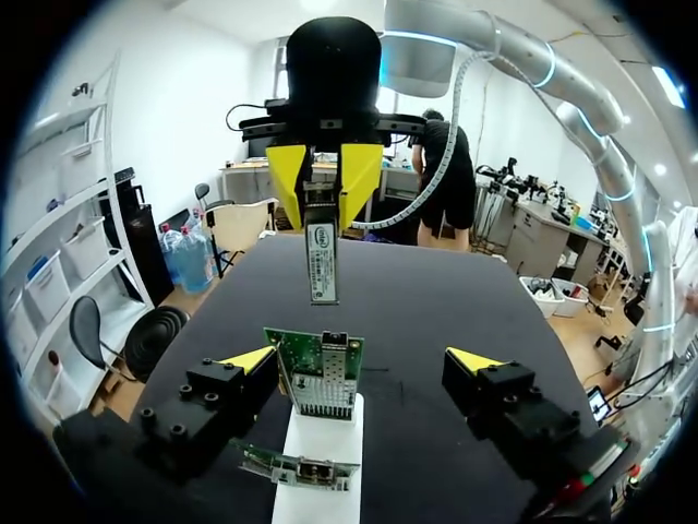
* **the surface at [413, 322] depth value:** 35.8 cm
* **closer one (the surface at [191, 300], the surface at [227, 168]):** the surface at [191, 300]
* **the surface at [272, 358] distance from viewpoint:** 10.3 cm
